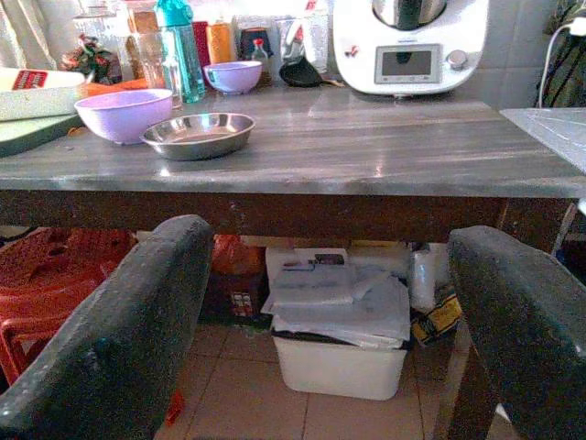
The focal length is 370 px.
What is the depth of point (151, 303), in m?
0.065
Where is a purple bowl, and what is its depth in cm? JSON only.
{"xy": [119, 116], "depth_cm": 50.3}
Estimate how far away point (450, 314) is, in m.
0.881
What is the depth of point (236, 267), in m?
1.114
